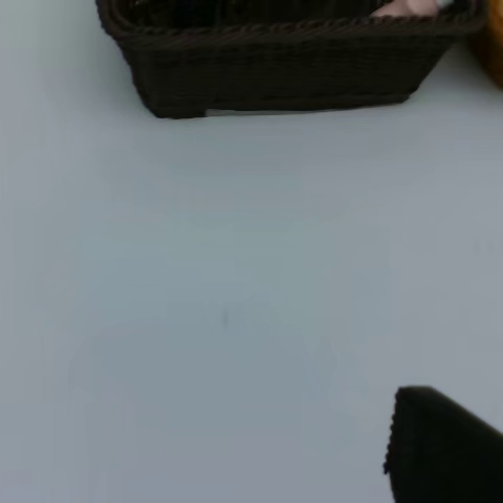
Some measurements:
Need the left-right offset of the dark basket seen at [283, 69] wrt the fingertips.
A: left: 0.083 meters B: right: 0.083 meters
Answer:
B: right: 0.083 meters
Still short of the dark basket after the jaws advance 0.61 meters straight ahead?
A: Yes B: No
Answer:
B: No
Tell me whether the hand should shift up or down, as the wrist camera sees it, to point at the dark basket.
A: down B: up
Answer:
B: up
